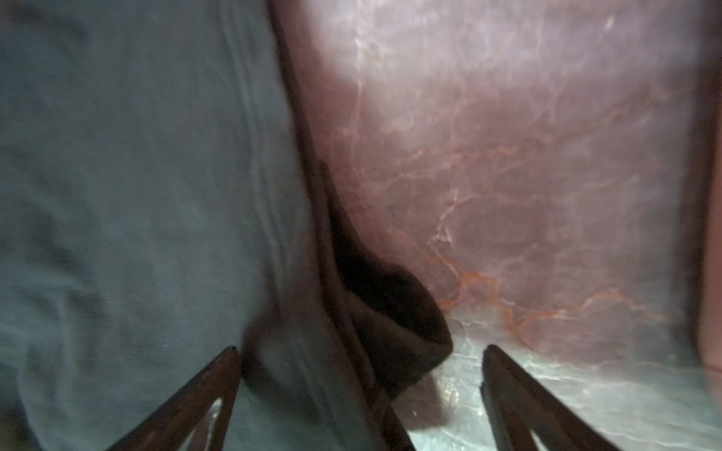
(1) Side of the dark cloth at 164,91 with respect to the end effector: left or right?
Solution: left
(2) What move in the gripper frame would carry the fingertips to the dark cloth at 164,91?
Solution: 7.9 centimetres to the left, 8.4 centimetres up, 5.8 centimetres forward
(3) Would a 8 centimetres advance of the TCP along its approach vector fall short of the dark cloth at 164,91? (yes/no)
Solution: no
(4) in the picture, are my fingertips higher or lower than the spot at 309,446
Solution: higher
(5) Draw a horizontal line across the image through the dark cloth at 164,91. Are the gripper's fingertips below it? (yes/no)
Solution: yes
